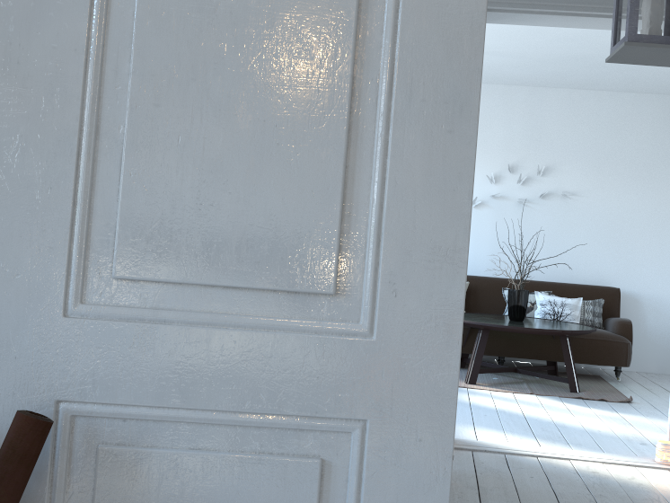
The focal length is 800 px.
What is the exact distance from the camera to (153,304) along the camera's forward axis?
1.10 metres

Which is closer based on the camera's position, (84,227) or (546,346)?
(84,227)

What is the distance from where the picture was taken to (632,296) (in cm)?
788

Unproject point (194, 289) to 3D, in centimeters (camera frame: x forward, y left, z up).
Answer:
(111, 19, -5)

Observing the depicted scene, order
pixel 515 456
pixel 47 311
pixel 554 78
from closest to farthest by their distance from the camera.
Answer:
1. pixel 47 311
2. pixel 515 456
3. pixel 554 78

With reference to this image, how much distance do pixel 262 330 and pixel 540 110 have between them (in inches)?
292

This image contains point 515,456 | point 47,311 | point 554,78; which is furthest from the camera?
point 554,78

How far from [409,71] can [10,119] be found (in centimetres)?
55

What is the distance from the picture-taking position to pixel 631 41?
245 cm

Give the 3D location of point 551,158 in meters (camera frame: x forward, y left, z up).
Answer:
(7.99, -2.21, 0.95)

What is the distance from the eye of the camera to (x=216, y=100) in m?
1.10

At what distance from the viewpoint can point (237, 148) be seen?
110 centimetres

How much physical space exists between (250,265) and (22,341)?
0.32m

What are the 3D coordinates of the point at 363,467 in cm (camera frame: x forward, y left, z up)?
(111, -4, -30)

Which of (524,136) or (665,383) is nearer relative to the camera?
(665,383)

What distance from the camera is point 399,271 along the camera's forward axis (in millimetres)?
1103

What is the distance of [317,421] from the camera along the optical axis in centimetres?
111

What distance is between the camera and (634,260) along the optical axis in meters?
7.87

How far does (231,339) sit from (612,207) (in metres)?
7.44

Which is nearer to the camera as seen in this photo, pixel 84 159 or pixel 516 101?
pixel 84 159

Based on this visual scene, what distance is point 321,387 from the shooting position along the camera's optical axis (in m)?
1.10

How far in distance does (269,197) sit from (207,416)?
311mm

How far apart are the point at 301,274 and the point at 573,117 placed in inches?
292
